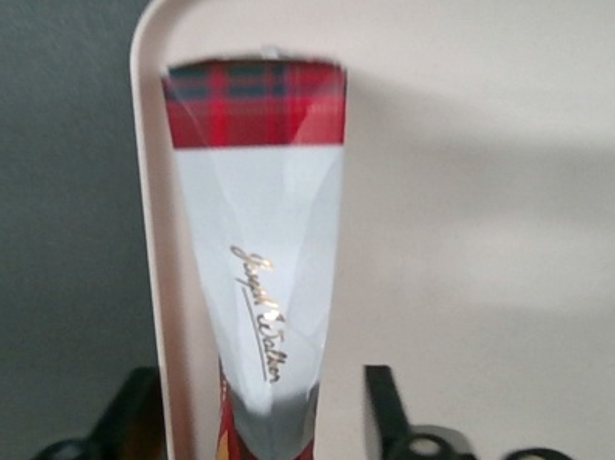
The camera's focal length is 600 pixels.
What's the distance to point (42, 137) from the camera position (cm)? 23.1 centimeters
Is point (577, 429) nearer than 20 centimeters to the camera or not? no
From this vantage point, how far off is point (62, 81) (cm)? 22.6 centimeters
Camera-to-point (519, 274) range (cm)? 24.4 centimeters
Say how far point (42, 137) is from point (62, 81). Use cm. 2.3 centimeters
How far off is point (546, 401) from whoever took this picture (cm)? 25.8 centimeters
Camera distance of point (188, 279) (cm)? 24.5 centimeters
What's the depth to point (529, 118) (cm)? 22.9 centimeters
